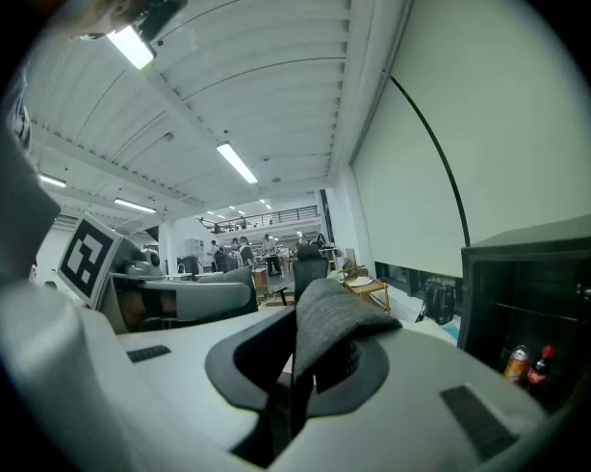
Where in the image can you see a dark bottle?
(540, 365)

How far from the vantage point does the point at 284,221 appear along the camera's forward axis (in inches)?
172.85

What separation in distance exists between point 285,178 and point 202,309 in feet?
11.722

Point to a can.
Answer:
(515, 363)

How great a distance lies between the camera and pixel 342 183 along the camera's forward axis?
102.49 inches

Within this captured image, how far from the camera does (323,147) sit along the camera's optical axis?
2370 mm

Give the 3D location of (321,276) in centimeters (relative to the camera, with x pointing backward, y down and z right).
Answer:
(-179.0, 51.5, 32.2)

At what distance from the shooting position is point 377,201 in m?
1.758

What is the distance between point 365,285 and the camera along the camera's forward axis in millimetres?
1367

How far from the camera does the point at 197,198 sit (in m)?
3.486

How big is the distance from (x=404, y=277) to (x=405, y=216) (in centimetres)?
108.2

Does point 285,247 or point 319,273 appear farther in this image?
point 285,247

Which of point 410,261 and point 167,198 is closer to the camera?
point 410,261

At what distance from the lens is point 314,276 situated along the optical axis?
182.3cm

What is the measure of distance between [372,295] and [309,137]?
2498 mm

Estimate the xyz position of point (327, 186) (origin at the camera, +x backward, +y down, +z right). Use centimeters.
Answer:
(-354.9, -125.9, 82.2)

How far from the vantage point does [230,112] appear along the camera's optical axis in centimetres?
139.8

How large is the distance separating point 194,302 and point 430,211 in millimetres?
1389

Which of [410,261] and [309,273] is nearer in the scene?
[410,261]
